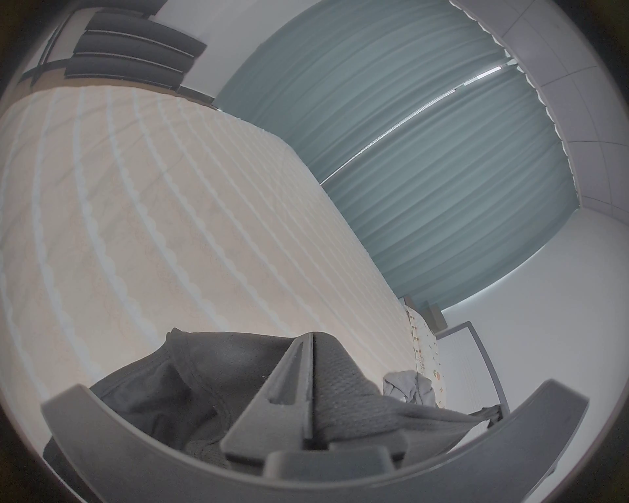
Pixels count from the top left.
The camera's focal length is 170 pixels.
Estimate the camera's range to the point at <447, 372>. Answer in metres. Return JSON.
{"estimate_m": 0.859}
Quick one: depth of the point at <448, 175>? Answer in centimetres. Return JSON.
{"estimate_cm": 104.4}
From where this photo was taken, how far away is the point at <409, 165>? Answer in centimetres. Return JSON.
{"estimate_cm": 112.2}
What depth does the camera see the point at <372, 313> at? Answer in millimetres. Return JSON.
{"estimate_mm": 635}
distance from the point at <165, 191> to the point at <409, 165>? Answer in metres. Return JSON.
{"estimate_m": 1.453}
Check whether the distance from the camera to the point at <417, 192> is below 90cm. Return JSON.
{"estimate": false}
